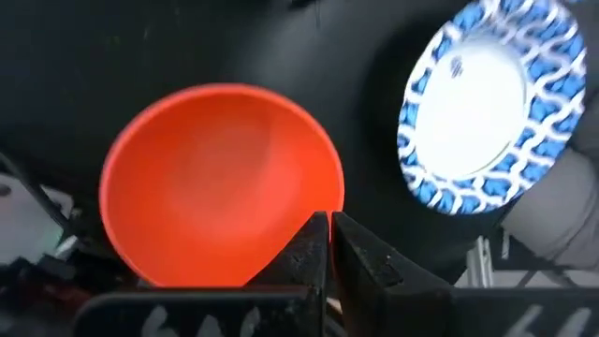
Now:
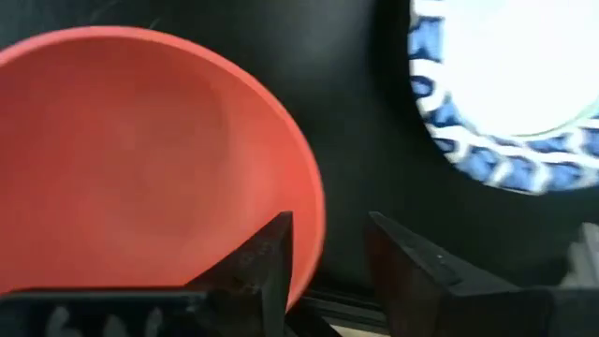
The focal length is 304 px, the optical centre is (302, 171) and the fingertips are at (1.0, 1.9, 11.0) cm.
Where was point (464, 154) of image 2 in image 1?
[419, 185]
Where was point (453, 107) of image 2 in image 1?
[416, 153]
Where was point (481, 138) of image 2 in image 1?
[427, 174]
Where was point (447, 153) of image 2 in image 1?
[409, 183]
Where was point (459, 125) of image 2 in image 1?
[418, 165]
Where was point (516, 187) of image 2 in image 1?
[442, 210]
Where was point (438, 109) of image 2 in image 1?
[408, 155]
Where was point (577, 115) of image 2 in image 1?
[481, 167]
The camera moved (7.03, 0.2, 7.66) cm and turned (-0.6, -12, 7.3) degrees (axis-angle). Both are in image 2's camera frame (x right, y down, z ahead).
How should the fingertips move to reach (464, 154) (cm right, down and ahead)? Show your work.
Same point in image 1: (419, 185)
Lens distortion: small
With the camera's turn undone = (419, 185) rotated by (0.6, 12, -7.3) degrees = (500, 162)
Shift in x = 500 - 464 = 36 px
Pixels from centre = 500 - 302 = 198 px
Depth = (focal length * move right - pixels from centre * move ahead) / shift = (304 * 7.03 - 198 * 7.66) / 36 = (2137.12 - 1516.68) / 36 = 620.44 / 36 = 17.2 cm
Right of the camera = (x - centre x) * depth / focal length = (464 - 302) * 17.2 / 304 = 9.2 cm
Down from the camera = (y - centre y) * depth / focal length = (154 - 171) * 17.2 / 304 = -1.0 cm
Offset = (right, down, depth) - fingertips = (9.2, -1.0, 17.2) - (1.0, 1.9, 11.0) = (8.2, -2.9, 6.2) cm
Between the fingers? no
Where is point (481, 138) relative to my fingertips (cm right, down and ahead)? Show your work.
Same point in image 1: (427, 174)
Lens distortion: small
With the camera's turn undone = (427, 174) rotated by (0.6, 12, -7.3) degrees = (509, 149)
Shift in x = 509 - 481 = 28 px
Pixels from centre = 509 - 302 = 207 px
Depth = (focal length * move right - pixels from centre * move ahead) / shift = (304 * 7.03 - 207 * 7.66) / 28 = (2137.12 - 1585.62) / 28 = 551.5 / 28 = 19.7 cm
Right of the camera ≈ 11.8 cm
Down from the camera ≈ -2.2 cm
Offset = (right, down, depth) - fingertips = (11.8, -2.2, 19.7) - (1.0, 1.9, 11.0) = (10.8, -4.1, 8.7) cm
Between the fingers? no
